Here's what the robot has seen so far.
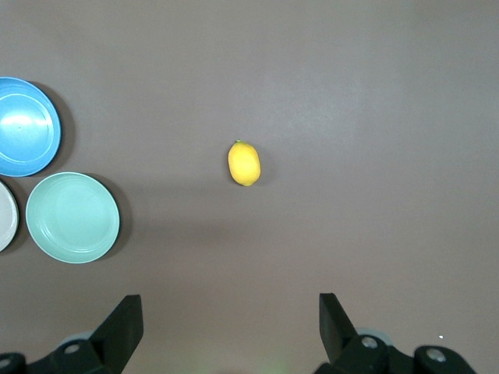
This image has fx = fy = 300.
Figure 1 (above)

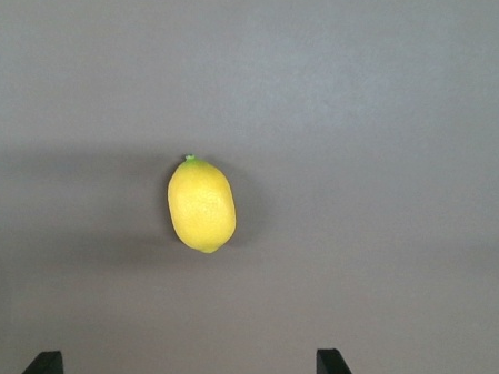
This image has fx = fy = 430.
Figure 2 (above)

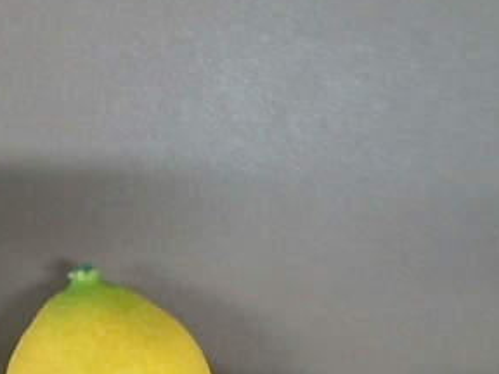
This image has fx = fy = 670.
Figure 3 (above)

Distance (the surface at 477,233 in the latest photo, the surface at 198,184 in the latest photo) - 0.090 m
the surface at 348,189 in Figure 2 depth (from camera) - 0.440 m
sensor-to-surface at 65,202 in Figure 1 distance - 0.648 m
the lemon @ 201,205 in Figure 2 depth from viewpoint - 0.380 m
